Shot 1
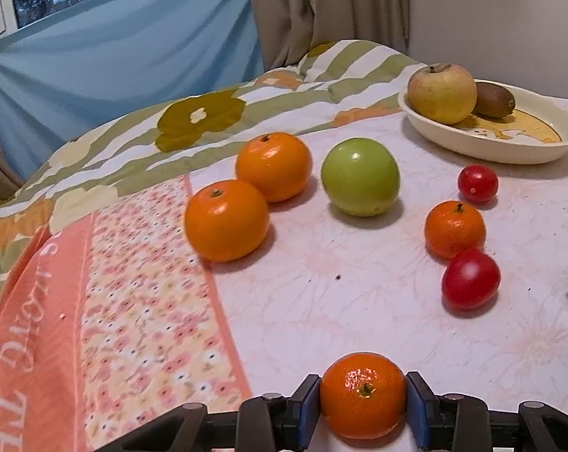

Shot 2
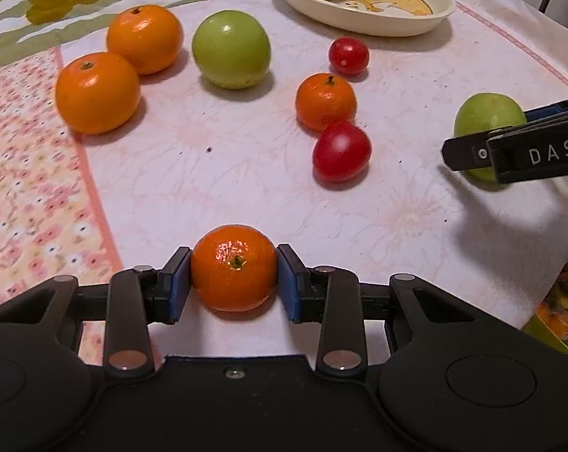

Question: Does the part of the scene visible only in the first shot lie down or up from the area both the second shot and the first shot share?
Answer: Up

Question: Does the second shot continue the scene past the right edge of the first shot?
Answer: Yes

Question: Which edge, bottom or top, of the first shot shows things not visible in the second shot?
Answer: Top

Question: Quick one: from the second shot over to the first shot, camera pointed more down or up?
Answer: Up

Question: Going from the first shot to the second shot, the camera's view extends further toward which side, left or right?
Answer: Right

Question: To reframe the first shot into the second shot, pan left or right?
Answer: Right

